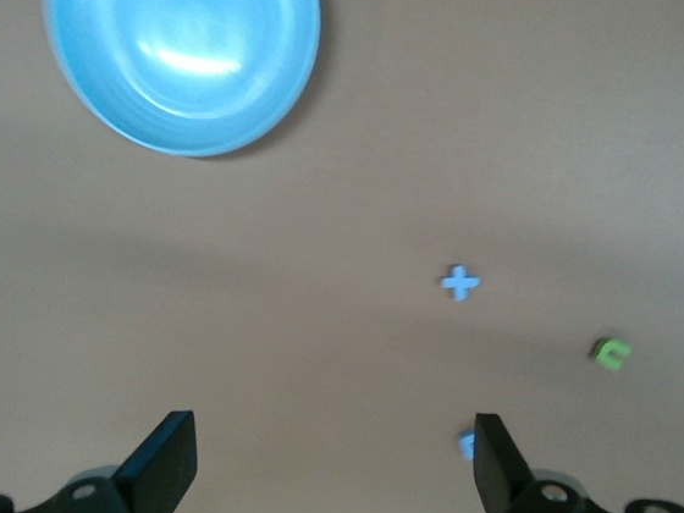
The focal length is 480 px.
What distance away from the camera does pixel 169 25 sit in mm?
371

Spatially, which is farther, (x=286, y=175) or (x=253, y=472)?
(x=253, y=472)

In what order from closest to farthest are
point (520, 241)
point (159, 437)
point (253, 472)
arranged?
point (159, 437) → point (520, 241) → point (253, 472)

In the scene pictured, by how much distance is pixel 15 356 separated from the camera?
0.441 metres

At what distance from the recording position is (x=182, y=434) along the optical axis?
14.3 centimetres

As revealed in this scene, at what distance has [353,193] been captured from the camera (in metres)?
0.392

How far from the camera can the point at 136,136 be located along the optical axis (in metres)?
0.370

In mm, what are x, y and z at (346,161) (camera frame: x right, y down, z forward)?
(4, -77, 387)

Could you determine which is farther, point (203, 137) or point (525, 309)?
point (525, 309)

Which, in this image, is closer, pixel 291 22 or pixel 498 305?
pixel 291 22

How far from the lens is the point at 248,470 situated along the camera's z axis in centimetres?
45.0

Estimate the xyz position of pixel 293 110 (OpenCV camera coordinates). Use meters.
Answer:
(-0.038, -0.117, 0.382)

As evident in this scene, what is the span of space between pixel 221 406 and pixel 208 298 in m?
0.103

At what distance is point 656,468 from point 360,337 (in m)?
0.305

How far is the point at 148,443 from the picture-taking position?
0.129 meters

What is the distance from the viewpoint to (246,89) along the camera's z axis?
373 millimetres

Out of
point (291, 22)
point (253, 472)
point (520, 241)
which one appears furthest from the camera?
point (253, 472)

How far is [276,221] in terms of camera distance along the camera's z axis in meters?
0.401

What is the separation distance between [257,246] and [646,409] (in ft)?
1.244

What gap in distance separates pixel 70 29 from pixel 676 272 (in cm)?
52.2

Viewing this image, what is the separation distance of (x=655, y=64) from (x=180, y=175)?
39.0 cm

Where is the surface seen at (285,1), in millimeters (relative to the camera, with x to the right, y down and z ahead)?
(-42, -191, 357)

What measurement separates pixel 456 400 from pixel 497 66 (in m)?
0.285
